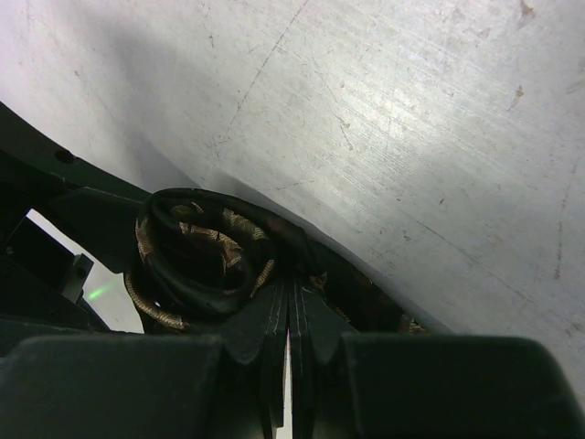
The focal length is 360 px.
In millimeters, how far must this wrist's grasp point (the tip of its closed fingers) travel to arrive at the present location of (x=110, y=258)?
89

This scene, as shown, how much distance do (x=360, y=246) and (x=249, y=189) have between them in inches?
2.07

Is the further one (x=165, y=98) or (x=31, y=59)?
(x=31, y=59)

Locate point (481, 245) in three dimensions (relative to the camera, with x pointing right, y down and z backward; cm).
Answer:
(5.4, 0.8, -10.2)

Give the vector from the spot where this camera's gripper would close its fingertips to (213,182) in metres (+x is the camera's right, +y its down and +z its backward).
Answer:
(-0.032, -0.035, -0.015)

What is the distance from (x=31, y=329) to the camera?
109 mm

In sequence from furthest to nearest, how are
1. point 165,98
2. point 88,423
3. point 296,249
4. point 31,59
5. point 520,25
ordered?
1. point 31,59
2. point 165,98
3. point 296,249
4. point 520,25
5. point 88,423

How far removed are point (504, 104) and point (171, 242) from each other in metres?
0.113

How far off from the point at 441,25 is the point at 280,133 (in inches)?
2.40

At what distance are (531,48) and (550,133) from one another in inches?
0.76

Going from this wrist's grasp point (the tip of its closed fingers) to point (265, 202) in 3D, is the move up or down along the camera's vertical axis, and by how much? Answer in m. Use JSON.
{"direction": "up", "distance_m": 0.025}

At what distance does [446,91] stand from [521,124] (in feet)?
0.063

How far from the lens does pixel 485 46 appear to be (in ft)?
0.269

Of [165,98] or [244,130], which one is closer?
[244,130]

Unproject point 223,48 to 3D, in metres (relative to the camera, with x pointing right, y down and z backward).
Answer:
(-0.024, -0.061, -0.128)

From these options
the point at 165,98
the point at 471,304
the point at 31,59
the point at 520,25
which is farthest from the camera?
the point at 31,59

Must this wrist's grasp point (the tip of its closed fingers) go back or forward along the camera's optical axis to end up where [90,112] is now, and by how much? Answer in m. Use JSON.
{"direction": "forward", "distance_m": 0.057}

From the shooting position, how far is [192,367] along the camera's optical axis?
0.030 metres

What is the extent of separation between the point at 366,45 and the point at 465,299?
81 millimetres

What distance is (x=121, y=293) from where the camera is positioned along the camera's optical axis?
303 millimetres

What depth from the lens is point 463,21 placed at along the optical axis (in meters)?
0.082

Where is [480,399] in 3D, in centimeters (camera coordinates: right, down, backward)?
(1.5, 1.4, -2.8)

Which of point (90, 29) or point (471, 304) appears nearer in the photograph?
point (471, 304)

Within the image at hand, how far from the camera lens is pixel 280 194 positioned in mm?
142

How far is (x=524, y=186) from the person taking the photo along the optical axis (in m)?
0.089

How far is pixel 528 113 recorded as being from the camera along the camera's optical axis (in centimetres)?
8.2

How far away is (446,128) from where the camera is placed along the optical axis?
0.095 meters
